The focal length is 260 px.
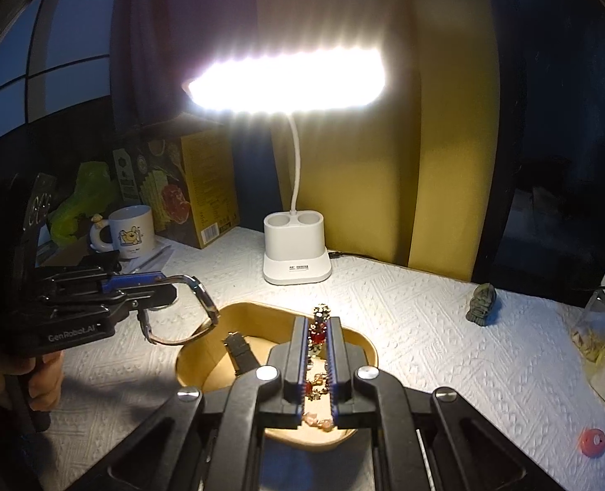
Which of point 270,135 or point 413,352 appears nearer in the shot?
point 413,352

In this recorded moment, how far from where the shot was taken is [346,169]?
359mm

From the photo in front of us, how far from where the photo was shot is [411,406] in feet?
0.21

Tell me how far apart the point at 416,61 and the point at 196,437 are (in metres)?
0.38

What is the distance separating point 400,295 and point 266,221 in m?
0.22

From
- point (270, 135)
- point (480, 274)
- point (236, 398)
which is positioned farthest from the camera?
point (270, 135)

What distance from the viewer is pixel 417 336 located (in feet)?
0.86

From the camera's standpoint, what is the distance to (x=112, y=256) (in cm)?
38.0

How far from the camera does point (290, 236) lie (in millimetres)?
377

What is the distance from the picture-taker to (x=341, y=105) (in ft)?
1.03

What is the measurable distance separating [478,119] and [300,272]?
31.5 cm

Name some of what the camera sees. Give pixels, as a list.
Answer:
- beaded bracelet [320, 325]

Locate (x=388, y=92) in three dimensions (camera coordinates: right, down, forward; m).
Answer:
(0.110, -0.203, 0.278)

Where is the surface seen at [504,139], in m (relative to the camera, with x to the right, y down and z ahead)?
(0.256, -0.141, 0.229)

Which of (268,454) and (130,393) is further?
(130,393)

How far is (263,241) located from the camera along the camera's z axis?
47.7 cm

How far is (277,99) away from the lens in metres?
0.19

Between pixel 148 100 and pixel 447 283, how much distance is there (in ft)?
2.48
